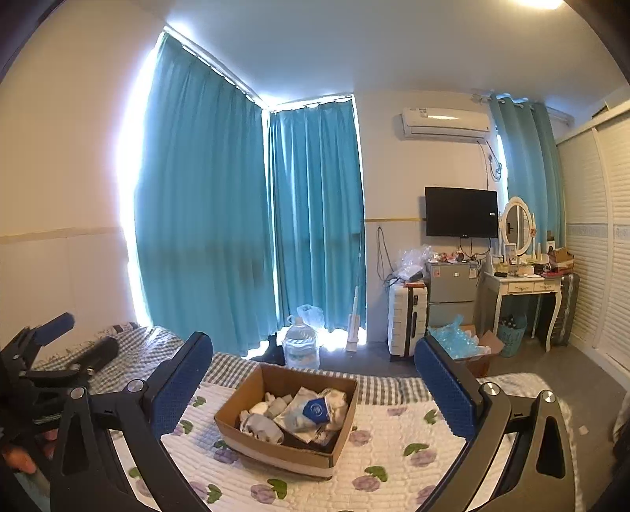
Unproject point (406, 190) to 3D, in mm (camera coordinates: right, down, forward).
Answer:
(827, -667, 2010)

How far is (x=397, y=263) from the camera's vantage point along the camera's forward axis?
2.12 m

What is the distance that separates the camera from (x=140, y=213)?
3.249ft

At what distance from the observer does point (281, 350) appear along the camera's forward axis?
204.0 centimetres

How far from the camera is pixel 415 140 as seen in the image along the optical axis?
1.91 m

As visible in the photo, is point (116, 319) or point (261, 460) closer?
point (261, 460)

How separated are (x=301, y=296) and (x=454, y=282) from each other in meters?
1.48

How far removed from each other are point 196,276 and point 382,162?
5.990ft

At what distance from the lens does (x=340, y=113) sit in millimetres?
2144

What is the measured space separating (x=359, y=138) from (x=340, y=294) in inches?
60.35

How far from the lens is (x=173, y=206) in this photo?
1215 millimetres

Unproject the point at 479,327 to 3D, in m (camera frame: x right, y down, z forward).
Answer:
(1.454, 0.552, 1.730)

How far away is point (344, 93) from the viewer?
2030 millimetres

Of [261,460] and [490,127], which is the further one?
[490,127]

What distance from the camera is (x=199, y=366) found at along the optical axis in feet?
0.29

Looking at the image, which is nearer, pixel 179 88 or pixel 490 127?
pixel 179 88

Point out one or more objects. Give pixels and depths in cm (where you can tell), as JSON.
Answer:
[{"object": "white suitcase", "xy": [407, 319], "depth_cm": 174.2}, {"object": "open cardboard box", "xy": [275, 449], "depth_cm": 29.7}, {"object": "grey rolled sock", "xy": [261, 427], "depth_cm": 34.6}, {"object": "water jug", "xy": [301, 347]}, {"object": "white dressing table", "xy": [523, 291]}, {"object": "flowered bed quilt", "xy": [393, 457], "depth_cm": 33.9}]

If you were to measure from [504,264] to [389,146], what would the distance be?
149.4cm
